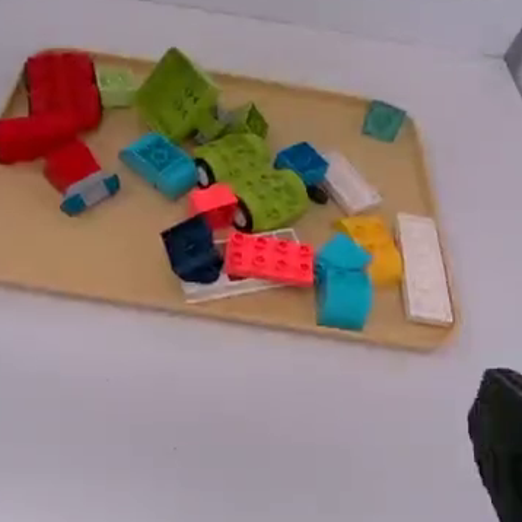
> how much further does the gripper need to advance to be level with the yellow block
0.320 metres
> Compute the distance along the gripper's forward axis from the finger tips to the tan wooden tray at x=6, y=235.
0.294 metres
> Does the yellow block appear on the right-hand side relative to the gripper?
yes
